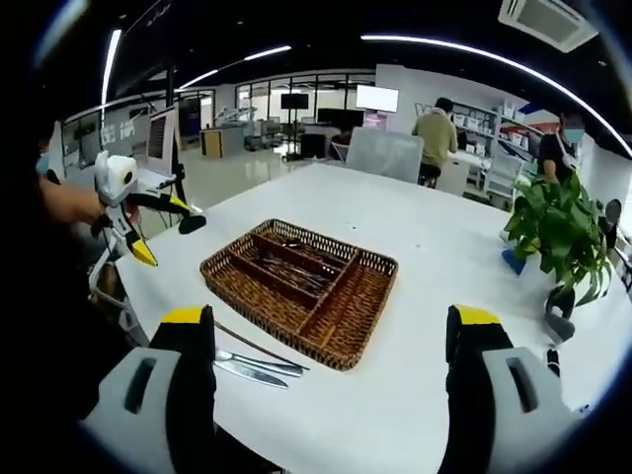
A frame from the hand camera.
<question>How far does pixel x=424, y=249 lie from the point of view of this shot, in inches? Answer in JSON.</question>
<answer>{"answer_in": 21.7}</answer>
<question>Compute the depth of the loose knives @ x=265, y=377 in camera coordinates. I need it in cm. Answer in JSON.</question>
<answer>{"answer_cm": 23.2}</answer>
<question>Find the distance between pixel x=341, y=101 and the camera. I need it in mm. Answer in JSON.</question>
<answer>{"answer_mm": 5012}</answer>
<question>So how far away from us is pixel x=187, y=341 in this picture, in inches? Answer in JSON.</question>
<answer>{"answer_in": 2.5}</answer>
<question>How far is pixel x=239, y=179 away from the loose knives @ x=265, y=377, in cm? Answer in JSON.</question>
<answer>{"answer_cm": 357.0}</answer>
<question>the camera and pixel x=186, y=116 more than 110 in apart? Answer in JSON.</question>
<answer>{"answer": true}</answer>
